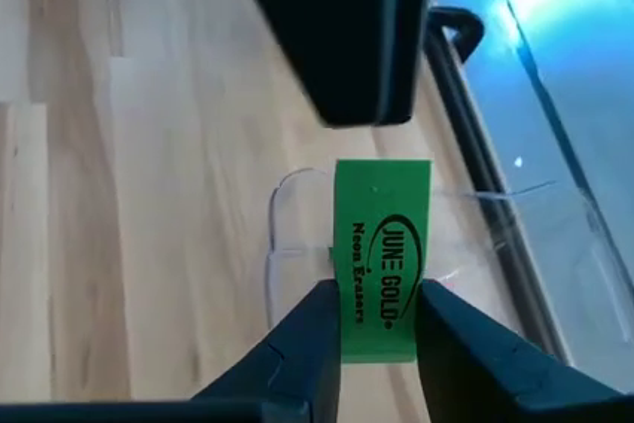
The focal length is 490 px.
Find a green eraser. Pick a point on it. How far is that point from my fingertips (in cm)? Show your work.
Where the fingertips would meet: pixel (384, 302), depth: about 10.9 cm
Green eraser: pixel (381, 186), depth: about 9.5 cm
Ahead = object depth - fingertip depth = 9.5 - 10.9 = -1.4 cm
Right of the fingertips: about -0.2 cm
Down from the fingertips: about -2.5 cm
Distance = sqrt(ahead^2 + right^2 + down^2) = sqrt((-1.4)^2 + (-0.2)^2 + (-2.5)^2) = 2.9 cm
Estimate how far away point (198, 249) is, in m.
0.355
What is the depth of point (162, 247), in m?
0.346
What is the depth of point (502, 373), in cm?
6.5
